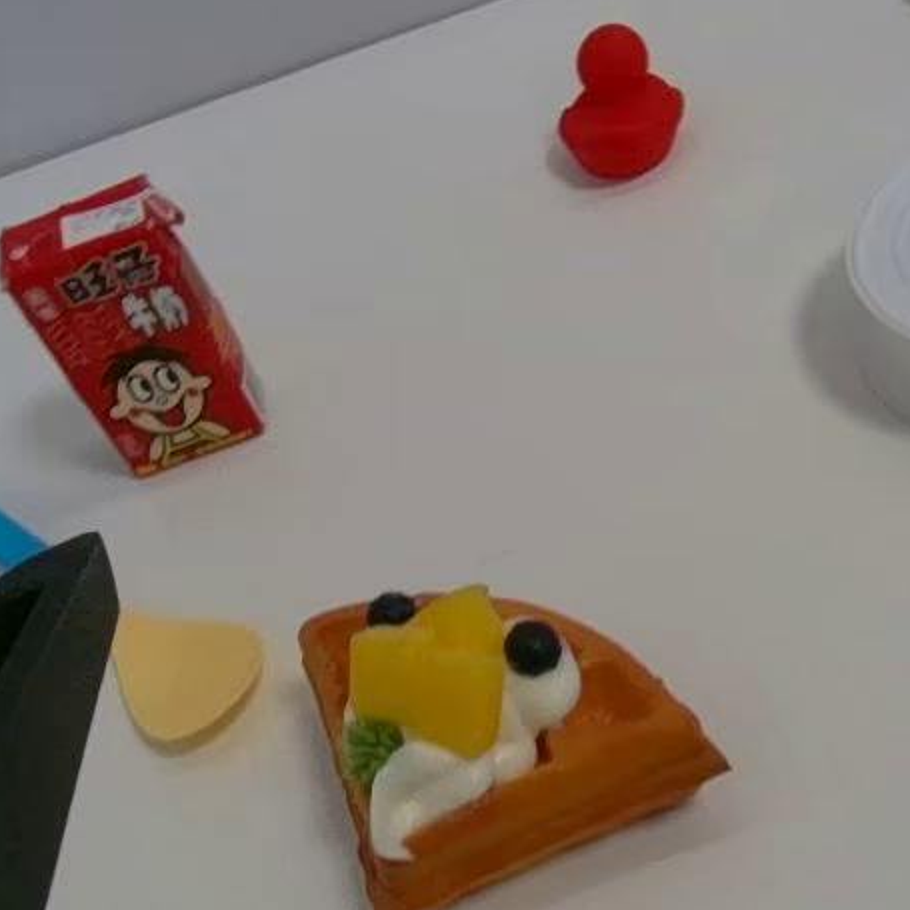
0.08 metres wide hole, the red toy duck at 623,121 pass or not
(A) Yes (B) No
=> A
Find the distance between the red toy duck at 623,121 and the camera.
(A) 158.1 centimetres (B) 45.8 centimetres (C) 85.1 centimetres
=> B
